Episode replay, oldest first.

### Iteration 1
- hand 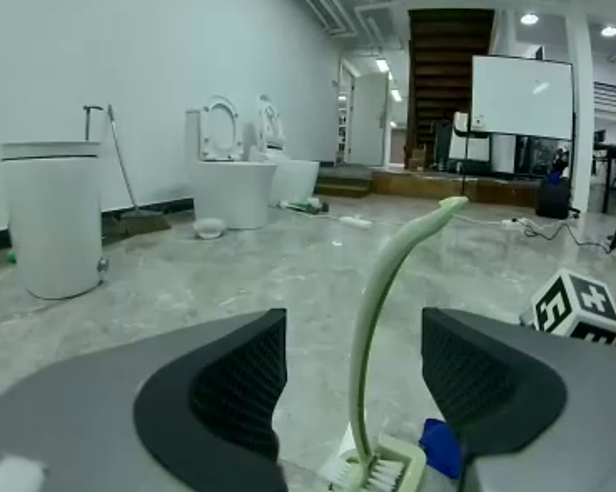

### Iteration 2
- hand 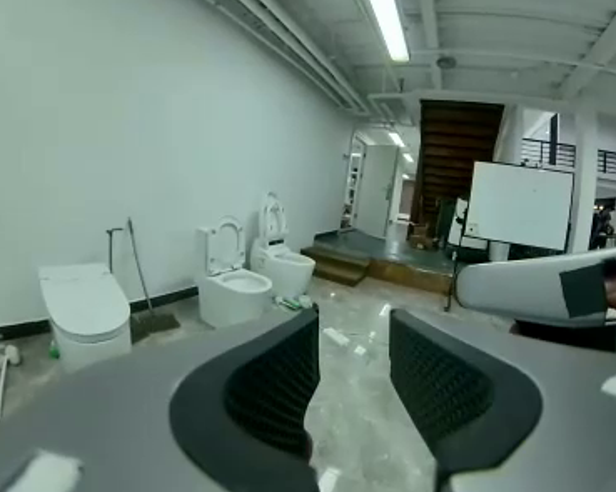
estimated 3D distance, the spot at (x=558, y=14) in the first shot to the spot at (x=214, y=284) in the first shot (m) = 4.3
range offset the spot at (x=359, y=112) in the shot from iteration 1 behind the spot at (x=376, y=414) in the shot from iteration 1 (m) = 4.0
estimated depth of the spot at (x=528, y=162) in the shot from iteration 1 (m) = 3.5
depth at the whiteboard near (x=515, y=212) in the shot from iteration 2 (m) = 2.1
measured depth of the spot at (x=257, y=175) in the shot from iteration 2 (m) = 2.6
